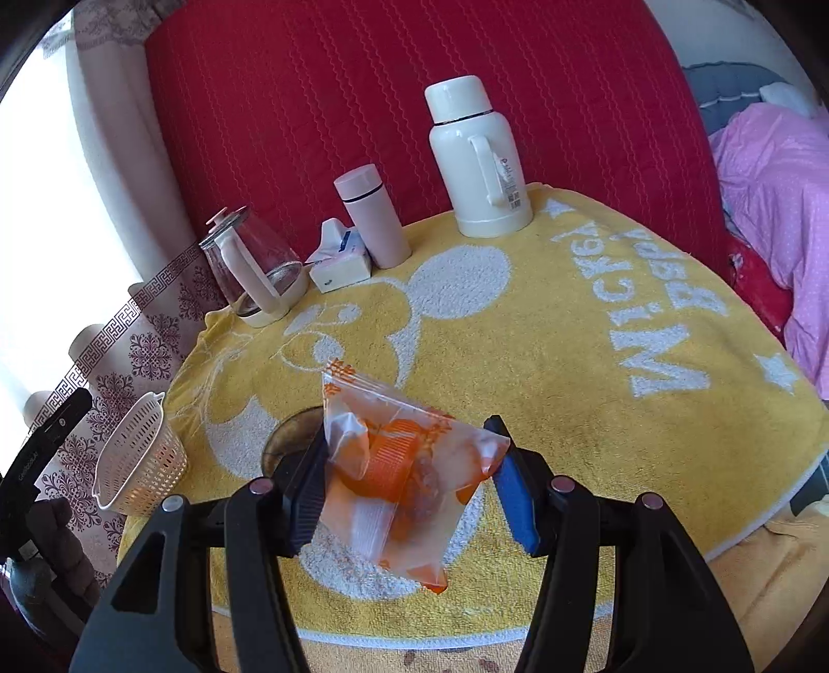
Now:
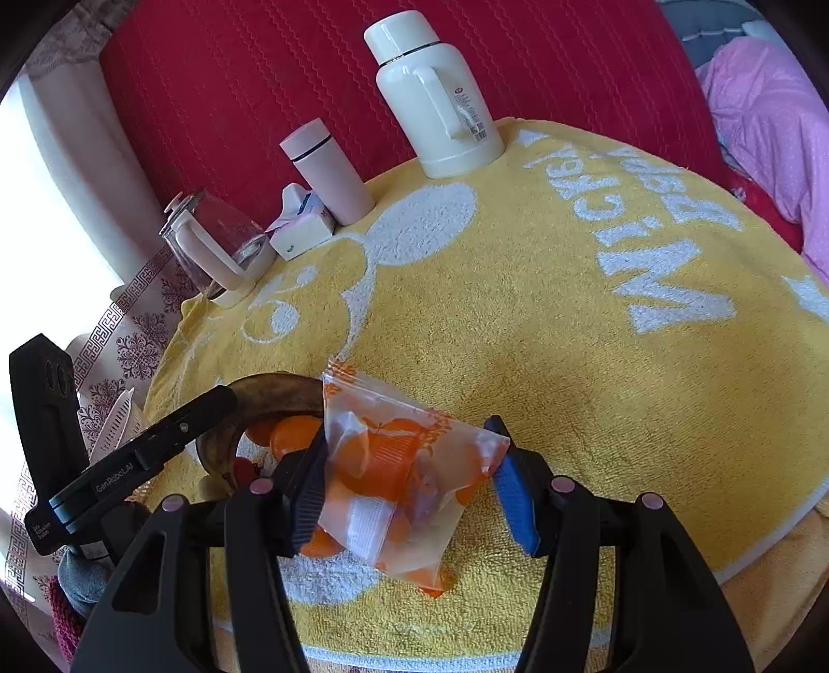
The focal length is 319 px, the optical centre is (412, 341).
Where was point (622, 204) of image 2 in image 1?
[632, 288]
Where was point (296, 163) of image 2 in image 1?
[346, 204]
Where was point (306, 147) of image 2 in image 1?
[361, 191]
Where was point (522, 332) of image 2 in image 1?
[549, 390]
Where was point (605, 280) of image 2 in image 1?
[614, 354]
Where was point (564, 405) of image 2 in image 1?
[579, 446]
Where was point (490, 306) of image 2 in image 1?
[524, 366]
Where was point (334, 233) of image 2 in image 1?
[372, 275]
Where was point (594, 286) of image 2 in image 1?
[605, 358]
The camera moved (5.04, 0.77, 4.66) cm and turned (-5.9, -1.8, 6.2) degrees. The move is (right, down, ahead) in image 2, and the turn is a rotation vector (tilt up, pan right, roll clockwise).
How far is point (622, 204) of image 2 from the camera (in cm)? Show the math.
In image 1: (632, 288)
Lens distortion: too large to triangulate
Depth by eye ~ 20.1 cm
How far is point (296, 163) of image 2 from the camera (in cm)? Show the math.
In image 1: (346, 204)
Lens distortion: too large to triangulate
Depth by eye ~ 35.9 cm
